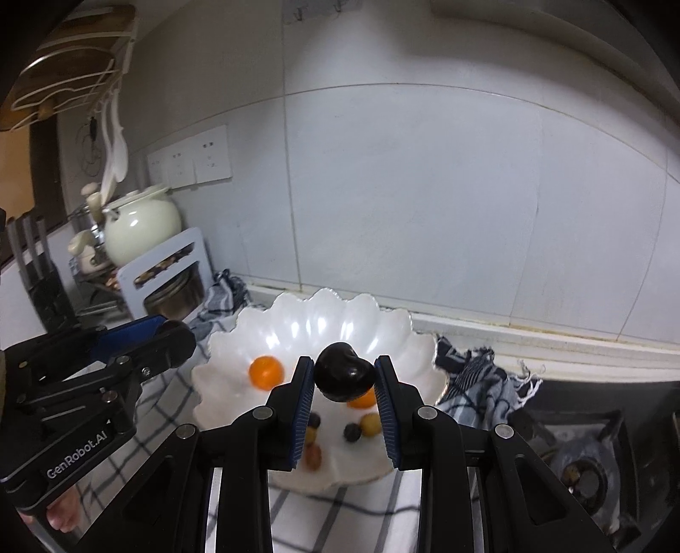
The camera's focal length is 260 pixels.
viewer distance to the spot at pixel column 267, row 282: 45.6 cm
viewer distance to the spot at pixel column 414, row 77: 21.9 cm
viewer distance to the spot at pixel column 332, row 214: 35.0 cm
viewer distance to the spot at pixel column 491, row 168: 24.8 cm
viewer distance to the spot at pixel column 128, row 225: 30.2 cm
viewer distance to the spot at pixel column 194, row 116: 32.1 cm
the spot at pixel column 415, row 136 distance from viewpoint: 26.0 cm
